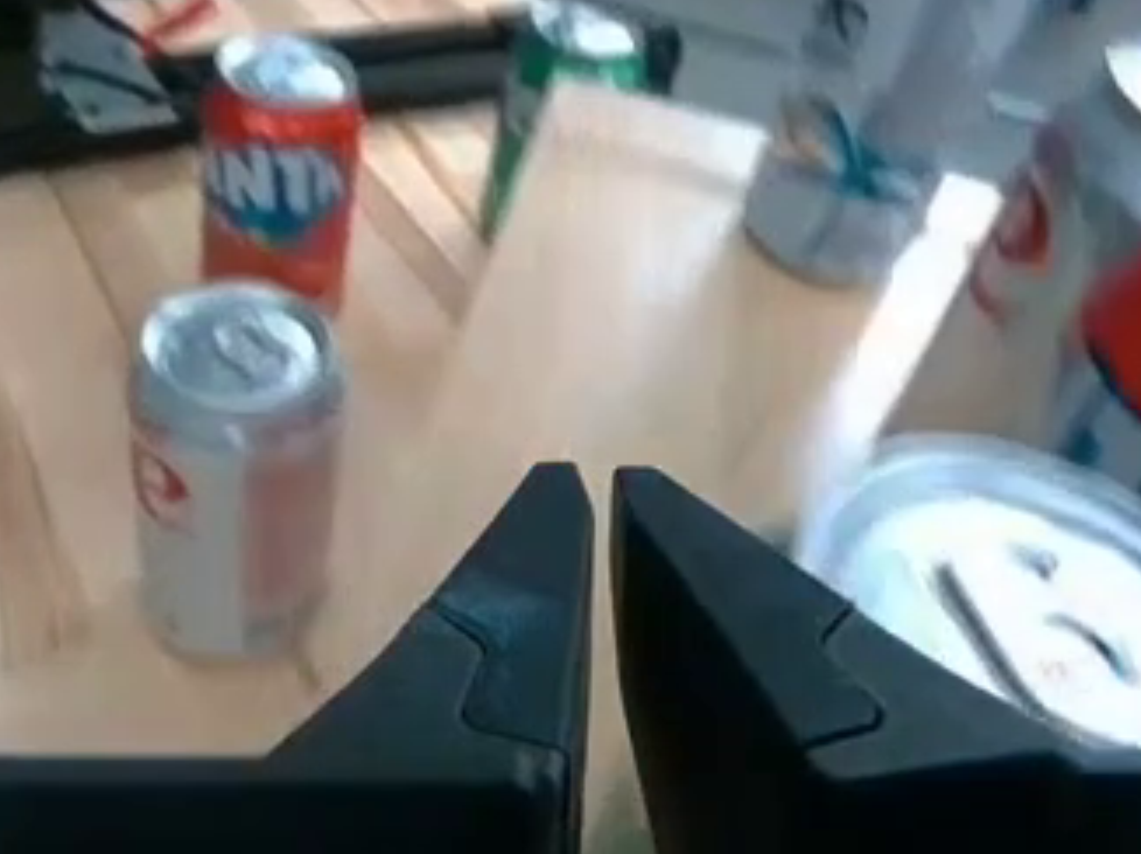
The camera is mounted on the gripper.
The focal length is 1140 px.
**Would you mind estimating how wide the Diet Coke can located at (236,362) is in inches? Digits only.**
2.3

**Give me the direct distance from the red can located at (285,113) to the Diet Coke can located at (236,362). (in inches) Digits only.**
5.8

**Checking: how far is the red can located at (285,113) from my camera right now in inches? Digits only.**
17.4

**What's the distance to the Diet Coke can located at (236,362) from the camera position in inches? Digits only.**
12.9

